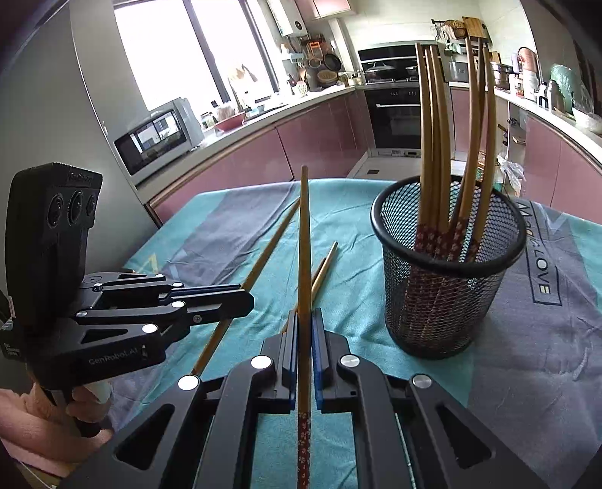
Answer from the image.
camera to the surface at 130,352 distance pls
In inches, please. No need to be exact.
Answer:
About 3 inches
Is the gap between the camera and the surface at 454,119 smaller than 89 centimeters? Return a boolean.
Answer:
False
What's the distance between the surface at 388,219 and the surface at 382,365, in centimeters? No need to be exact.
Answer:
About 10 centimeters
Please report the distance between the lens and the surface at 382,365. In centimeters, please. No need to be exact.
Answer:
About 14 centimeters
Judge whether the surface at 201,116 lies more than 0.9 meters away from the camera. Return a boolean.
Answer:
True
